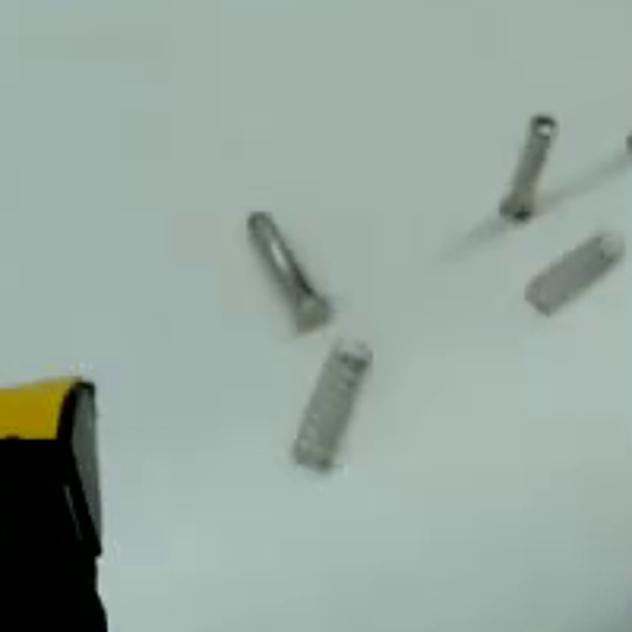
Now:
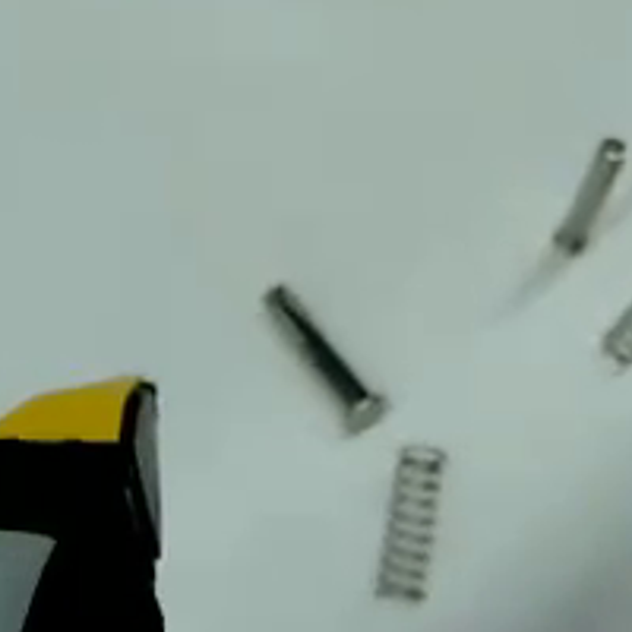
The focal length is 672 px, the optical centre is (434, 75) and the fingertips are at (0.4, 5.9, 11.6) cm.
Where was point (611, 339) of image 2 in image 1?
[533, 290]
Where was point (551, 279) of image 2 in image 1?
[493, 237]
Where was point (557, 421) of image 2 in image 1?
[481, 346]
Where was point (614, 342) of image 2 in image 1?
[536, 293]
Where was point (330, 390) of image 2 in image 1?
[287, 294]
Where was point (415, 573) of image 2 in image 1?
[328, 444]
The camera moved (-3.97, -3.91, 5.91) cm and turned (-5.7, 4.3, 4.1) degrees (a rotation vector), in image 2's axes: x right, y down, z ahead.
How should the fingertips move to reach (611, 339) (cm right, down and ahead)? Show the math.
In image 1: (533, 290)
Lens distortion: too large to triangulate
Depth by eye ≈ 23.4 cm
Right of the camera ≈ 6.7 cm
Down from the camera ≈ 10.0 cm
Offset = (right, down, depth) - fingertips = (6.7, 10.0, 23.4) - (0.4, 5.9, 11.6) = (6.3, 4.1, 11.8) cm
Between the fingers? no
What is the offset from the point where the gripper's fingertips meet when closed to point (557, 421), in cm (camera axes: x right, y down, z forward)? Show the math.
In image 1: (481, 346)
Lens distortion: too large to triangulate
Depth by eye ≈ 21.4 cm
Right of the camera ≈ 4.4 cm
Down from the camera ≈ 12.4 cm
Offset = (right, down, depth) - fingertips = (4.4, 12.4, 21.4) - (0.4, 5.9, 11.6) = (4.0, 6.5, 9.8) cm
Between the fingers? no
